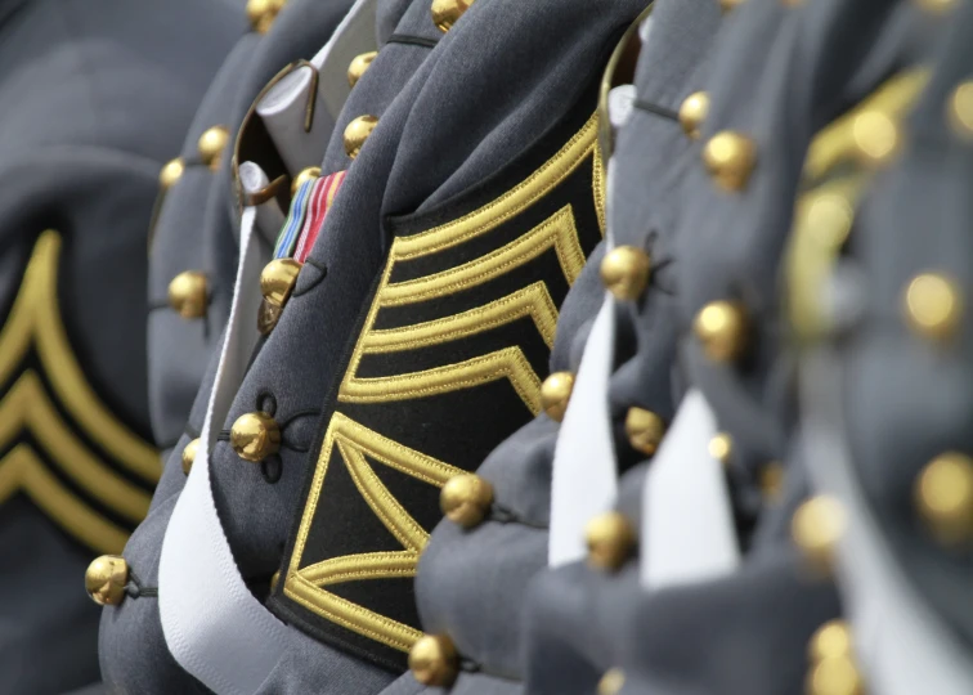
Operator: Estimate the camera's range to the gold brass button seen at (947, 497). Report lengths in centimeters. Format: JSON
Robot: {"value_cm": 52.5}
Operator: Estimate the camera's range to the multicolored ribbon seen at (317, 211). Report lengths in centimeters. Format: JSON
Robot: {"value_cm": 85.6}
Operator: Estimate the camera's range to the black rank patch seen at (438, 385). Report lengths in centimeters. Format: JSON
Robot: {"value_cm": 77.9}
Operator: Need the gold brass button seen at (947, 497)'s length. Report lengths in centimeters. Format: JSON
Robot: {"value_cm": 2.0}
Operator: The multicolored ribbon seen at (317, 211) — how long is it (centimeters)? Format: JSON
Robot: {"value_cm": 3.5}
